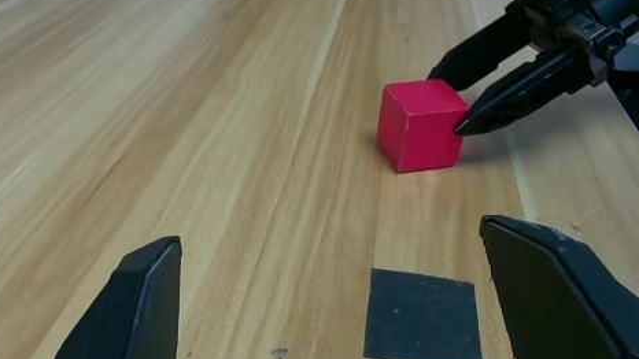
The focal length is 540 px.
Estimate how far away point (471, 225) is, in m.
0.297
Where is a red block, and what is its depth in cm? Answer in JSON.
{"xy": [420, 114], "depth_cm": 31.0}
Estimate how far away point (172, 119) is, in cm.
38.7
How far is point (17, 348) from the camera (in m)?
0.232
